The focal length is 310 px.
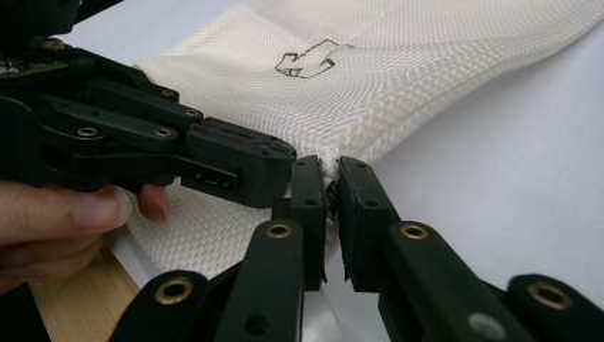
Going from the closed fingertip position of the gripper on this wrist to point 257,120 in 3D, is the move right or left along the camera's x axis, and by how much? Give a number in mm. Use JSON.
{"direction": "left", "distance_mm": 32}

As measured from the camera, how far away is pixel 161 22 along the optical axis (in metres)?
0.38

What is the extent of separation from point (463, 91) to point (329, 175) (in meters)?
0.11

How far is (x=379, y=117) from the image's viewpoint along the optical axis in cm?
13.6

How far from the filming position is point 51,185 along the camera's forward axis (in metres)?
0.12

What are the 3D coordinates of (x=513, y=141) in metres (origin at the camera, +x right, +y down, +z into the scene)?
(0.121, -0.017, 0.176)

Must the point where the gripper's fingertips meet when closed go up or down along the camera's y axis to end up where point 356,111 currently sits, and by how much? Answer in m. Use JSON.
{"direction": "up", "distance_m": 0.032}

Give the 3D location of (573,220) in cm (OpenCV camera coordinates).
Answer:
(12.6, 2.3, 14.3)

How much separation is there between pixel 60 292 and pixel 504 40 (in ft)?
0.97

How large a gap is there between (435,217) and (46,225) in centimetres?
16.8

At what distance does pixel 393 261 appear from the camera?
0.07 meters

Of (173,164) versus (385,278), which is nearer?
(385,278)

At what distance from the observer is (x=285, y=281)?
2.16 inches

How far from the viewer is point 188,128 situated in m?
0.13

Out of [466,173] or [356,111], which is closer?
[356,111]

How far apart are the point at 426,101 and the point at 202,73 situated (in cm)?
17.7

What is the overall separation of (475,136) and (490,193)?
41 mm

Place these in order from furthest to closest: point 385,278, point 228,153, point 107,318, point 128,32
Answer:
point 128,32
point 107,318
point 228,153
point 385,278

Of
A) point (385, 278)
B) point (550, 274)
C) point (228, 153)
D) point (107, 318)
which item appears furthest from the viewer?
point (107, 318)

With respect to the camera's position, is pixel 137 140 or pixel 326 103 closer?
pixel 137 140

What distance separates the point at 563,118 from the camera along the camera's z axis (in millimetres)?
180

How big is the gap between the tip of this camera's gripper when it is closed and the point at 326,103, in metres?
0.07

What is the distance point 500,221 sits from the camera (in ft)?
0.49

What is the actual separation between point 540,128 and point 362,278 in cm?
16.6

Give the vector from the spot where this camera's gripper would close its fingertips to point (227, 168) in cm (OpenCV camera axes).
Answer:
(-3.2, -0.7, -1.5)

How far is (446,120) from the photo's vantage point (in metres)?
0.20

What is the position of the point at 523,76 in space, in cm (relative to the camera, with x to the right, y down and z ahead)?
(15.0, -6.4, 20.7)
